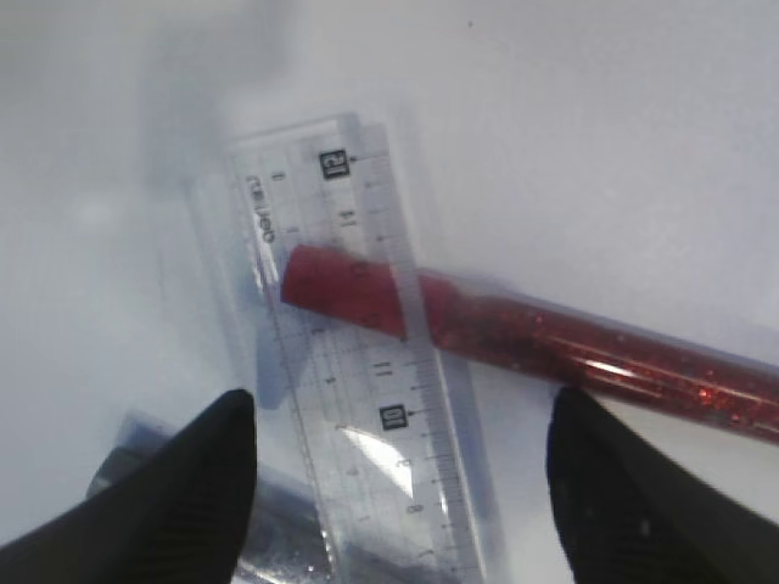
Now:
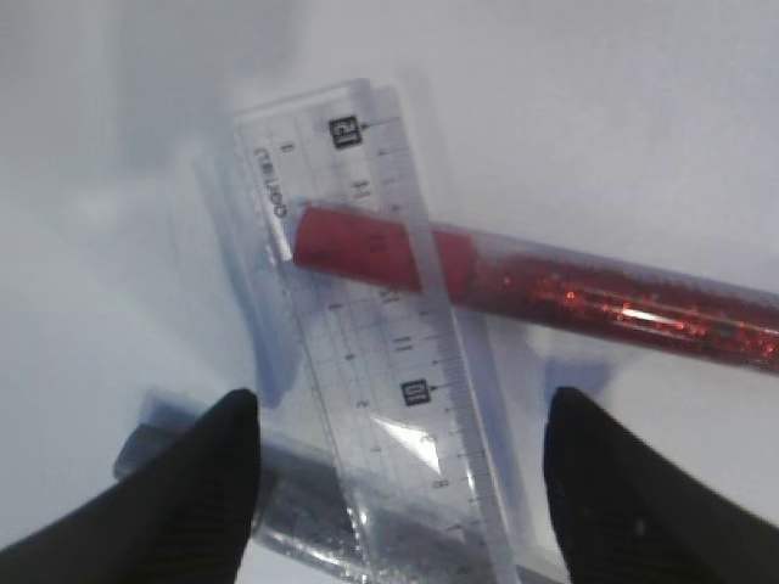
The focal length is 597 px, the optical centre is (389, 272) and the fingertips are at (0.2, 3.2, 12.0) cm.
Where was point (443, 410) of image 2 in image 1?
[419, 436]
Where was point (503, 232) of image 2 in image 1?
[485, 278]
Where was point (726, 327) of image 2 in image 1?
[684, 383]
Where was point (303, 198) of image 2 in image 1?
[291, 225]
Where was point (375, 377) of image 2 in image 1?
[354, 403]
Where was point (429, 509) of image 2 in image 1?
[402, 533]
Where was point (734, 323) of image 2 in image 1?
[693, 379]
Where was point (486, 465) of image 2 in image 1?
[460, 491]
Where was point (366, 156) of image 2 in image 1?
[354, 188]
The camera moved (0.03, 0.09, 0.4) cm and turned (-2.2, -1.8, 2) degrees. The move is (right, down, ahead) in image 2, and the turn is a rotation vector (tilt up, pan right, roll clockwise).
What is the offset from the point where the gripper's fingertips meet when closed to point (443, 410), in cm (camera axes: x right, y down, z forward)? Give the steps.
In image 1: (419, 436)
Lens distortion: small
Corrected for the turn = (419, 436) rotated by (2.2, 1.8, -2) degrees = (443, 410)
Shift in x = 443 - 443 = 0 px, too small to triangulate
Estimated depth: about 11.9 cm
Right of the camera = (x - centre x) * depth / focal length = (443 - 389) * 11.9 / 597 = 1.1 cm
Down from the camera = (y - centre y) * depth / focal length = (410 - 272) * 11.9 / 597 = 2.8 cm
Offset = (right, down, depth) - fingertips = (1.1, 2.8, 11.9) - (0.2, 3.2, 12.0) = (0.9, -0.4, -0.1) cm
Between the fingers? yes
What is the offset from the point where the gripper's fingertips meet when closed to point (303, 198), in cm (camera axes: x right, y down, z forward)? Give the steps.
In image 1: (291, 225)
Lens distortion: small
Corrected for the turn = (291, 225) rotated by (2.2, 1.8, -2) degrees = (308, 205)
Shift in y = 205 - 198 = 7 px, too small to triangulate
Estimated depth: about 10.8 cm
Right of the camera = (x - centre x) * depth / focal length = (303 - 389) * 10.8 / 597 = -1.6 cm
Down from the camera = (y - centre y) * depth / focal length = (198 - 272) * 10.8 / 597 = -1.3 cm
Offset = (right, down, depth) - fingertips = (-1.6, -1.3, 10.8) - (0.2, 3.2, 12.0) = (-1.8, -4.5, -1.2) cm
Between the fingers? no
